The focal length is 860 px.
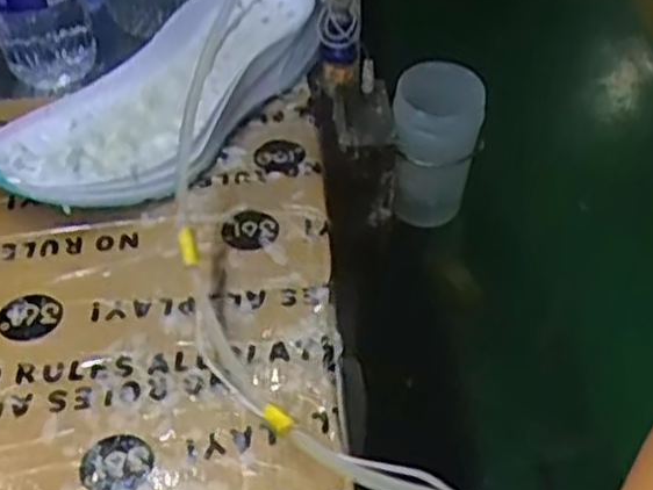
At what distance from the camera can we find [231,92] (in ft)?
1.789

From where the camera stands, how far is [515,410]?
5.216ft

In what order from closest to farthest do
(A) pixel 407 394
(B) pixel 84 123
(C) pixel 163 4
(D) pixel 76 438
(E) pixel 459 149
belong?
1. (D) pixel 76 438
2. (B) pixel 84 123
3. (C) pixel 163 4
4. (E) pixel 459 149
5. (A) pixel 407 394

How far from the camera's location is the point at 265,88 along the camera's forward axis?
575mm

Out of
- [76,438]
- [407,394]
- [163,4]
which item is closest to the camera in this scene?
[76,438]

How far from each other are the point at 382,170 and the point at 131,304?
28.5 cm

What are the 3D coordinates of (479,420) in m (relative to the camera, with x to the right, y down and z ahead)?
(0.280, 0.322, 1.553)

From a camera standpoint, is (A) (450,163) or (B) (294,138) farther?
(A) (450,163)

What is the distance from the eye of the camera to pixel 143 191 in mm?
519

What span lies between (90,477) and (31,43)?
1.078 feet

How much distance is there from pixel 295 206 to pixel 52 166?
0.472 ft

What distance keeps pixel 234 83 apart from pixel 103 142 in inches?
3.54

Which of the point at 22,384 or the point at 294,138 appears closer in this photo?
the point at 22,384

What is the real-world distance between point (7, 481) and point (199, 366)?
0.344 ft

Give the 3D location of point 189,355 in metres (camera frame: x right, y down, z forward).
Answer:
(-0.071, 0.058, 0.447)

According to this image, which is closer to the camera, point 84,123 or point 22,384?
point 22,384

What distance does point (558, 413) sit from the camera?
1699 mm

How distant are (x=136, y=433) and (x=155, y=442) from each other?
0.011m

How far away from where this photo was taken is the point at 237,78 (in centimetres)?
54.2

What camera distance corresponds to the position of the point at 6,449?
0.413 m

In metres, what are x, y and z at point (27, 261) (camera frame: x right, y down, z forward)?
(-0.173, 0.010, 0.502)

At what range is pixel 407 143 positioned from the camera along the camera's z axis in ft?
2.353

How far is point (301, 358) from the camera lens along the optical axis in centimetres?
44.4
